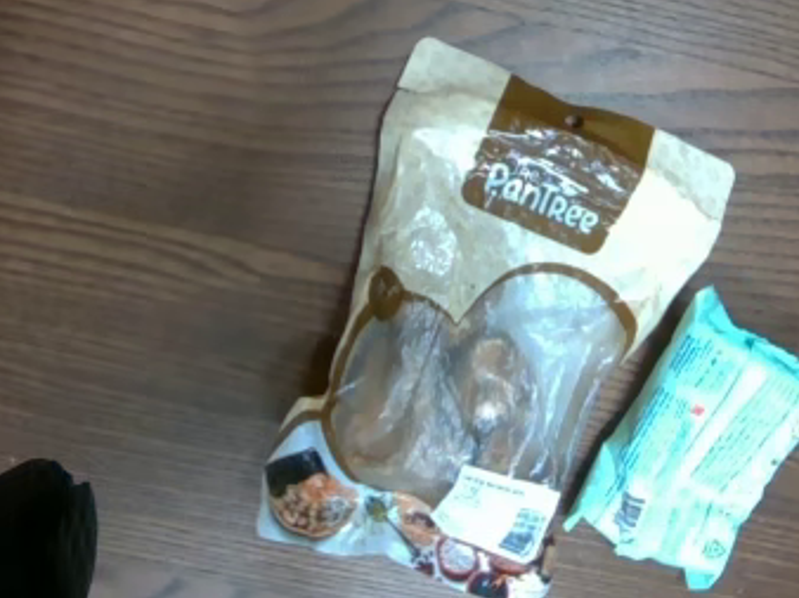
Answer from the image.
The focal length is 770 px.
Input: The brown snack bag at (547, 206) stays put; if you carried the teal packet there, would you move it right or left across the image?
Output: Left.
Input: With the gripper camera view in mind, would the teal packet be wider than 3 centimetres?
Output: Yes.
Input: quick one: in the image, would the brown snack bag at (547, 206) go down or up to get to the teal packet?
Output: Down.
